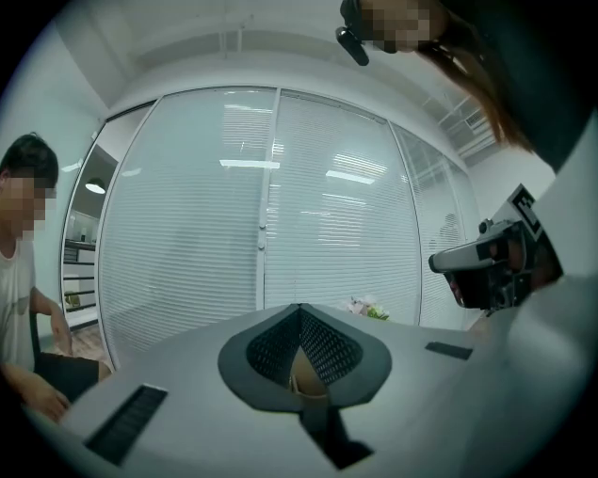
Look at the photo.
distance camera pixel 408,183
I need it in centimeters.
94.6 cm
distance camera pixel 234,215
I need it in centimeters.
65.6 cm
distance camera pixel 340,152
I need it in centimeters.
84.0 cm
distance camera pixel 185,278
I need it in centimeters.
56.6 cm
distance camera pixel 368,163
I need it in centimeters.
88.0 cm
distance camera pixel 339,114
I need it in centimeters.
91.4 cm
